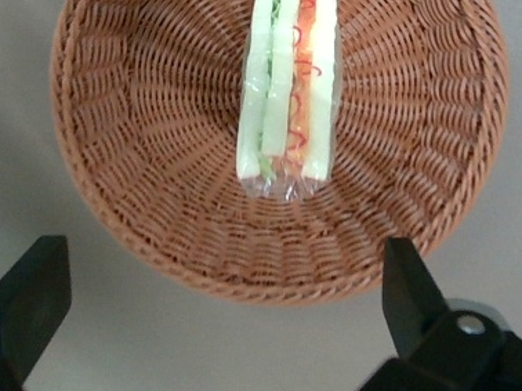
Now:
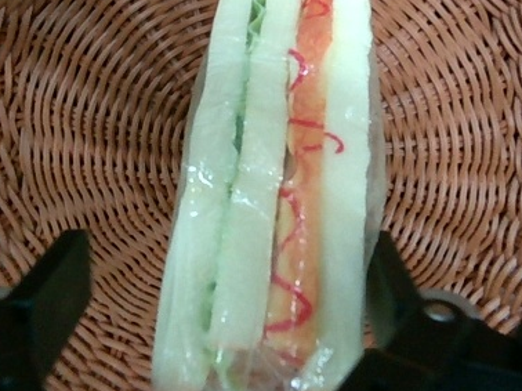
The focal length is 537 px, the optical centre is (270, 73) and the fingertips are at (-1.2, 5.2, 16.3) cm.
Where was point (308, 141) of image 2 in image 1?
[304, 70]
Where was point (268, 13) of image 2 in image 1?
[282, 6]
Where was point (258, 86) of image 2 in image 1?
[278, 44]
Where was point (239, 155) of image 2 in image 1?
[271, 77]
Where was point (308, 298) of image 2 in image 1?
[304, 136]
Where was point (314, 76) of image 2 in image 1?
[306, 39]
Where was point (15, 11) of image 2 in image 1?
[131, 7]
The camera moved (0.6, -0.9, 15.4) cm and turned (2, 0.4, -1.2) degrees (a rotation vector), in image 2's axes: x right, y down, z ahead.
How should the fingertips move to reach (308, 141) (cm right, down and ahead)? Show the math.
In image 1: (304, 70)
Lens distortion: small
Corrected for the turn = (304, 70) rotated by (-2, -0.4, 1.2) degrees = (300, 89)
Disparity in y = 89 - 141 = -52 px
Pixels from centre = 89 - 73 = 16 px
Depth = (focal length * move down - pixels from centre * move ahead) / disparity = (537 * (-0.9) - 16 * 15.4) / (-52) = (-483.3 - 246.4) / (-52) = -729.7 / (-52) = 14.0 cm
Right of the camera = (x - centre x) * depth / focal length = (308 - 270) * 14.0 / 537 = 1.0 cm
Down from the camera = (y - centre y) * depth / focal length = (141 - 73) * 14.0 / 537 = 1.8 cm
Offset = (right, down, depth) - fingertips = (1.0, 1.8, 14.0) - (-1.2, 5.2, 16.3) = (2.2, -3.4, -2.3) cm
Would the fingertips close on that exact spot? no
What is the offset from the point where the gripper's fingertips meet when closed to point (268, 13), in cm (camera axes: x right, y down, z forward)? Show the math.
In image 1: (282, 6)
Lens distortion: small, but the point shifts too little to triangulate reliably
Depth ~ 16.9 cm
Right of the camera = (x - centre x) * depth / focal length = (268 - 270) * 16.9 / 537 = -0.1 cm
Down from the camera = (y - centre y) * depth / focal length = (13 - 73) * 16.9 / 537 = -1.9 cm
Offset = (right, down, depth) - fingertips = (-0.1, -1.9, 16.9) - (-1.2, 5.2, 16.3) = (1.1, -7.1, 0.6) cm
Would the fingertips close on that exact spot? no
